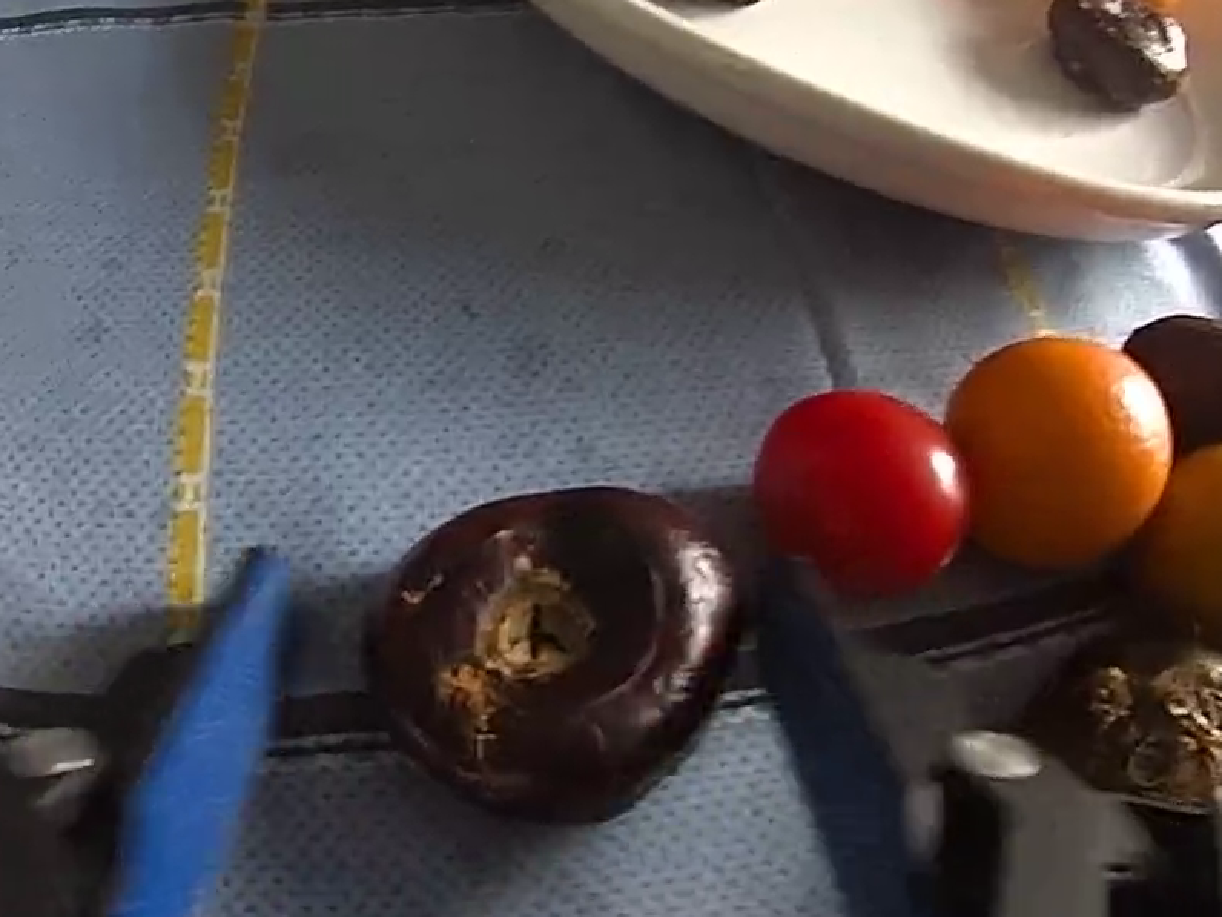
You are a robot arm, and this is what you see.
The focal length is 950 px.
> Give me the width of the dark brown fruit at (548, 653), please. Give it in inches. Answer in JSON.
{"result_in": 1.5}
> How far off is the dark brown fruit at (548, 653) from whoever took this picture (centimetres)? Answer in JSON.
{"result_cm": 10.1}
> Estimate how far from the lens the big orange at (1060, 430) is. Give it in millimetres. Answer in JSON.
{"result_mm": 116}
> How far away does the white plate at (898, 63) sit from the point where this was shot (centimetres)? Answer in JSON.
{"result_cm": 21.0}
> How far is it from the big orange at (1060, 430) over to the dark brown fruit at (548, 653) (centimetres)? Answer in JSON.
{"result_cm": 7.7}
